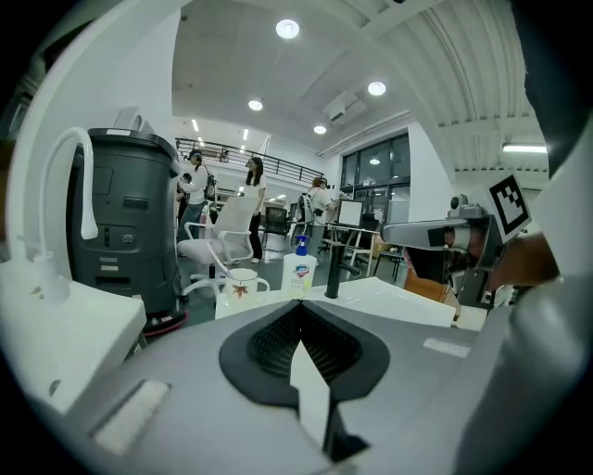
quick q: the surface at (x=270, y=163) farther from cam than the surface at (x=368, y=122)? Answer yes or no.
Yes
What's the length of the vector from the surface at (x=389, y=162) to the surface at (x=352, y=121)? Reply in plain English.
Between the surface at (x=389, y=162) and the surface at (x=352, y=121), the distance is 2.18 m.
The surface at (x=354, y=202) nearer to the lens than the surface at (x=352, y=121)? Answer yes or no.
Yes
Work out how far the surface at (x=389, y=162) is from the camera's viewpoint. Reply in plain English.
The camera sees the surface at (x=389, y=162) at a depth of 4.17 m.
